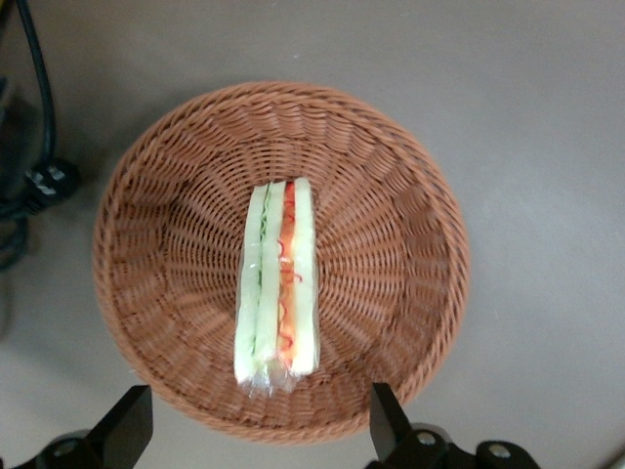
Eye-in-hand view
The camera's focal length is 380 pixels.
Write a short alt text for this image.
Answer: Wrapped sandwich in a round wicker basket
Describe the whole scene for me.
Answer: A round, reddish-brown woven basket sits on a smooth grey surface with a sandwich in clear wrapping inside it. The sandwich has pale bread with green and orange-red layers of filling. Two black gripper fingers reach in from the bottom edge, and a black cable is at the upper left.
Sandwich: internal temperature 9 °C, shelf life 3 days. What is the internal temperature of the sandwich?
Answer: 9 °C
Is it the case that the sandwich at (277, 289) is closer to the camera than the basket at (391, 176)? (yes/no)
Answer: Yes
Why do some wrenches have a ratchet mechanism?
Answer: It lets you keep turning a fastener by swinging the handle back and forth without lifting the wrench off.
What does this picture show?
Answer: A wrapped sandwich lies in a round woven basket on a plain grey surface, seen from above.
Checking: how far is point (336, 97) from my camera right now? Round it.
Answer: Roughly 26 cm
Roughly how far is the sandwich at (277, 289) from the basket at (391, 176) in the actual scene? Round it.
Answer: Roughly 13 cm
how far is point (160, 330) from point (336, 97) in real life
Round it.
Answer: Roughly 24 cm
